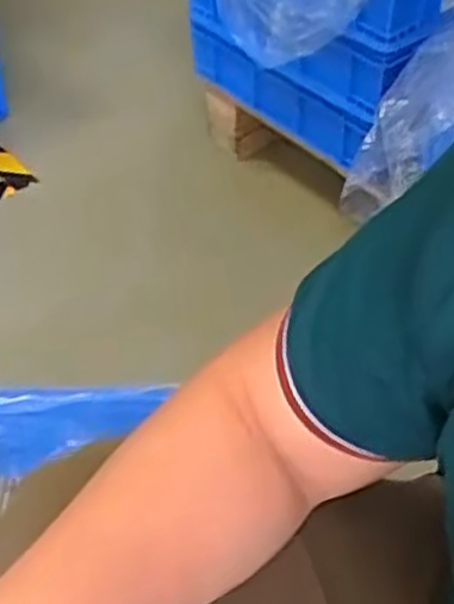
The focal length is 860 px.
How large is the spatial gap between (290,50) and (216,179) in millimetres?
403

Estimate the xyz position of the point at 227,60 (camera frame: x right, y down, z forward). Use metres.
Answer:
(0.000, -0.354, 1.264)

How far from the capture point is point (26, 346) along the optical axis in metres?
1.368

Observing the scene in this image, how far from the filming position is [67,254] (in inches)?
55.23

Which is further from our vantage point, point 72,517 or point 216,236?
point 216,236

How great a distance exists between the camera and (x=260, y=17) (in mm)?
1170

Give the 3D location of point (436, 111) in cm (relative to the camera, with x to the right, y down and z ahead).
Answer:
(22.6, -20.4, 92.6)

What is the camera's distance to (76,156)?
1.479 metres

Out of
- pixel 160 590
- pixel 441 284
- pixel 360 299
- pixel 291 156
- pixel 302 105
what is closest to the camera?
pixel 441 284

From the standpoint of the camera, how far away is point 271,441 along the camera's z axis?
415 millimetres

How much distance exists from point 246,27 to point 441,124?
15.61 inches

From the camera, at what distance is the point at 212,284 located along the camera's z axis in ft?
4.738

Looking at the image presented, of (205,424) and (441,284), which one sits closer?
(441,284)

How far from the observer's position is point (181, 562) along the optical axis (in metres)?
0.394

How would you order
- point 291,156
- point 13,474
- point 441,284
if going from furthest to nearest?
point 291,156 > point 13,474 > point 441,284

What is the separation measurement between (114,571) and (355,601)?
0.155m

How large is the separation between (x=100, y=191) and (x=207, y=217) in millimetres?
182

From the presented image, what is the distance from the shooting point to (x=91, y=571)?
0.361 meters

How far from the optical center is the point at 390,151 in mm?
958

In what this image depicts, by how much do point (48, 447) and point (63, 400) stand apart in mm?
67

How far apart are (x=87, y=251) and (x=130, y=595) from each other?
3.526ft

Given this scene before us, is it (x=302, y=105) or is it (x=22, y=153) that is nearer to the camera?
(x=302, y=105)

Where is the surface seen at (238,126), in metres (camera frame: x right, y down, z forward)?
(0.019, -0.281, 1.386)
